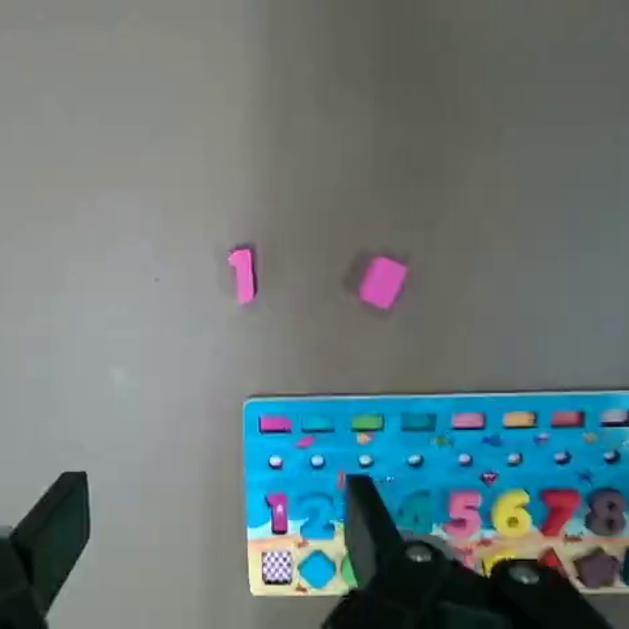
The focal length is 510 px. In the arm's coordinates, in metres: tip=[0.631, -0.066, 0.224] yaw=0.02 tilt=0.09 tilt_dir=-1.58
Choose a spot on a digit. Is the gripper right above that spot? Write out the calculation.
Digit: at (244, 275)
Going straight down, the gripper lands at: (240, 323)
Error right in the picture ~ 0.003 m
Error up in the picture ~ 0.037 m
Picture right, in the arm's axes = (cos(yaw), sin(yaw)) = (cos(0.02), sin(0.02)) = (1.000, 0.020)
Picture up, in the arm's axes = (-sin(yaw), cos(yaw)) = (-0.020, 1.000)
Move = error right * picture right + error up * picture up = 0.003 * (1.000, 0.020) + 0.037 * (-0.020, 1.000) = (0.002, 0.037) m
Goal = tip + move = (0.631, -0.066) + (0.002, 0.037) = (0.633, -0.029) m
Length of the move = sqrt(0.002**2 + 0.037**2) = 0.037 m
Lined up (within 0.02 m)? 0.037 >= 0.02, so no
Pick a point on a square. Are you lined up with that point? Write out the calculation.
Square: at (381, 281)
Going straight down, the gripper lands at: (240, 323)
Error right in the picture ~ 0.100 m
Error up in the picture ~ 0.033 m
Picture right, in the arm's axes = (cos(yaw), sin(yaw)) = (cos(0.02), sin(0.02)) = (1.000, 0.020)
Picture up, in the arm's axes = (-sin(yaw), cos(yaw)) = (-0.020, 1.000)
Move = error right * picture right + error up * picture up = 0.100 * (1.000, 0.020) + 0.033 * (-0.020, 1.000) = (0.099, 0.035) m
Goal = tip + move = (0.631, -0.066) + (0.099, 0.035) = (0.730, -0.031) m
Length of the move = sqrt(0.099**2 + 0.035**2) = 0.105 m
Lined up (within 0.02 m)? 0.105 >= 0.02, so no
